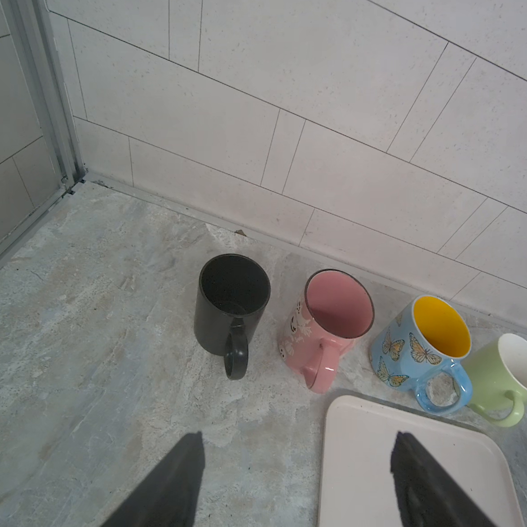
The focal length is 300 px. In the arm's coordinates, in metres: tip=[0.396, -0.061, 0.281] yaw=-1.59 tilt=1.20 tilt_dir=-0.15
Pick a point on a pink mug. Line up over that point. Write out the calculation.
Pink mug: pixel (310, 342)
Spot straight below the gripper: (204, 523)
Gap right in the picture ≈ 0.079 m
Gap up in the picture ≈ 0.146 m
Picture right, in the arm's axes = (cos(yaw), sin(yaw)) = (cos(-1.59), sin(-1.59)) = (-0.019, -1.000)
Picture up, in the arm's axes = (-sin(yaw), cos(yaw)) = (1.000, -0.019)
Move = gap right · picture right + gap up · picture up = 0.079 · (-0.019, -1.000) + 0.146 · (1.000, -0.019) = (0.144, -0.082) m
Goal = tip + move = (0.396, -0.061) + (0.144, -0.082) = (0.540, -0.143) m
Distance to move = √(0.144² + (-0.082)²) = 0.166 m
Lined up before the move (within 0.02 m)? 0.166 ≥ 0.02, so no
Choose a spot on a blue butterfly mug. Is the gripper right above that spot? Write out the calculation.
Blue butterfly mug: pixel (421, 346)
Spot straight below the gripper: (204, 523)
Gap right in the picture ≈ 0.215 m
Gap up in the picture ≈ 0.152 m
Picture right, in the arm's axes = (cos(yaw), sin(yaw)) = (cos(-1.59), sin(-1.59)) = (-0.019, -1.000)
Picture up, in the arm's axes = (-sin(yaw), cos(yaw)) = (1.000, -0.019)
Move = gap right · picture right + gap up · picture up = 0.215 · (-0.019, -1.000) + 0.152 · (1.000, -0.019) = (0.148, -0.218) m
Goal = tip + move = (0.396, -0.061) + (0.148, -0.218) = (0.544, -0.279) m
Distance to move = √(0.148² + (-0.218)²) = 0.263 m
Lined up (within 0.02 m)? 0.263 ≥ 0.02, so no
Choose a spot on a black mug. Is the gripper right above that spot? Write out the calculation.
Black mug: pixel (232, 297)
Spot straight below the gripper: (204, 523)
Gap right in the picture ≈ -0.009 m, ignoring height (the point only appears right of the landing spot because of the viewpoint)
Gap up in the picture ≈ 0.220 m
Picture right, in the arm's axes = (cos(yaw), sin(yaw)) = (cos(-1.59), sin(-1.59)) = (-0.019, -1.000)
Picture up, in the arm's axes = (-sin(yaw), cos(yaw)) = (1.000, -0.019)
Move = gap right · picture right + gap up · picture up = -0.009 · (-0.019, -1.000) + 0.220 · (1.000, -0.019) = (0.220, 0.005) m
Goal = tip + move = (0.396, -0.061) + (0.220, 0.005) = (0.616, -0.056) m
Distance to move = √(0.220² + 0.005²) = 0.220 m
Lined up (within 0.02 m)? 0.220 ≥ 0.02, so no
